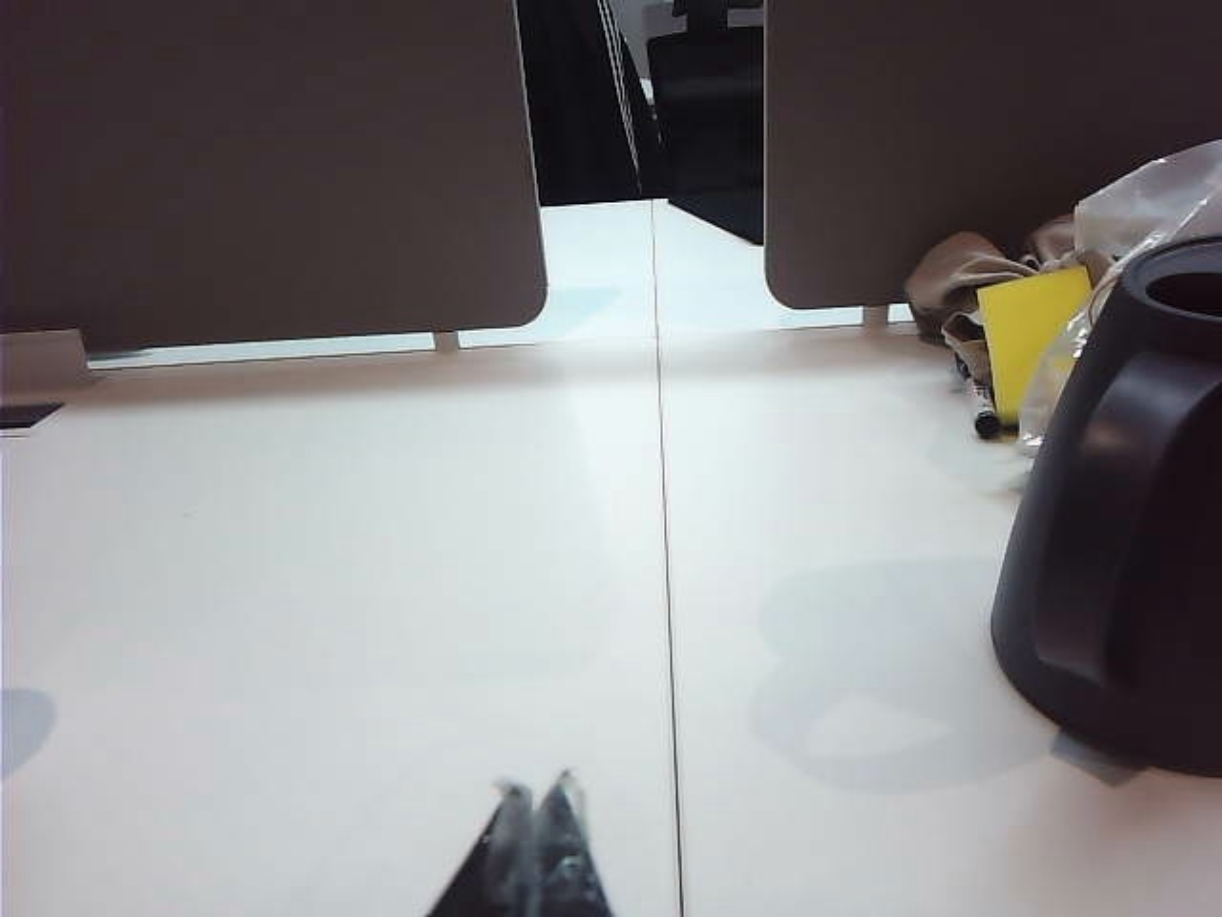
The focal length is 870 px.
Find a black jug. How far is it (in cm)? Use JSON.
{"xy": [1127, 554], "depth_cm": 27.9}
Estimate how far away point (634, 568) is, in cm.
47.0
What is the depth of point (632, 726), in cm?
36.2
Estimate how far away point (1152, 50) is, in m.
0.652
